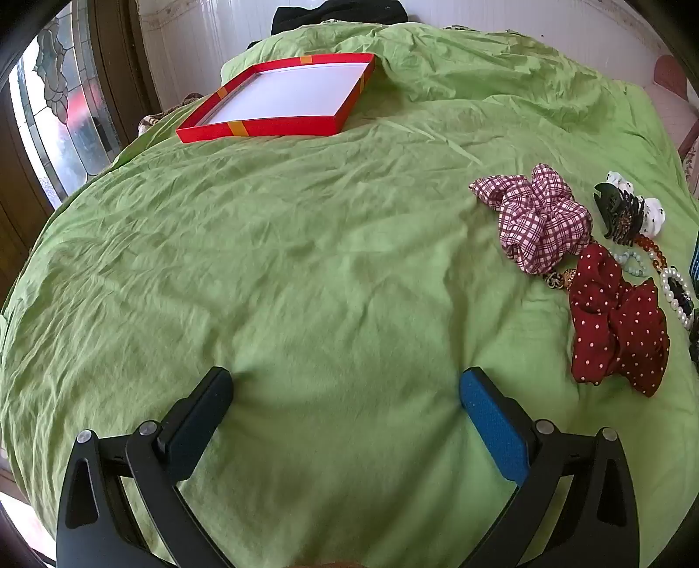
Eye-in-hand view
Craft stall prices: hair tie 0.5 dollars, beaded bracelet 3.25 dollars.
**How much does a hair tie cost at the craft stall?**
0.5 dollars

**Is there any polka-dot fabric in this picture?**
Yes, there is some polka-dot fabric on the right side.

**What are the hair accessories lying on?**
A wrinkled green sheet

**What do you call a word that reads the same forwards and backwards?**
It is called a palindrome.

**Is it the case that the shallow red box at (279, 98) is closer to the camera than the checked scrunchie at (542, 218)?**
no

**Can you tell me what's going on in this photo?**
Two gripper fingers reach over a rumpled green cloth that holds a shallow red-edged box, some scrunchies and a few beaded bracelets.

